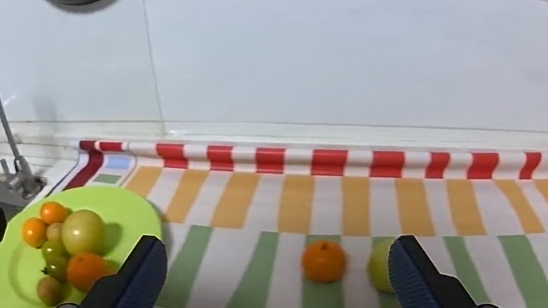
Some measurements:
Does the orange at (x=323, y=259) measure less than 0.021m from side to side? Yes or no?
no
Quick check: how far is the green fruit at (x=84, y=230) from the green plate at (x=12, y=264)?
11.2cm
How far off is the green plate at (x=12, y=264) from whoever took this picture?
30.4cm
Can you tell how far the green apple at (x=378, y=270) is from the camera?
28.9cm
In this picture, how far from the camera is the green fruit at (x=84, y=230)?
31.6cm
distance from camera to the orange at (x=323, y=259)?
30.1cm
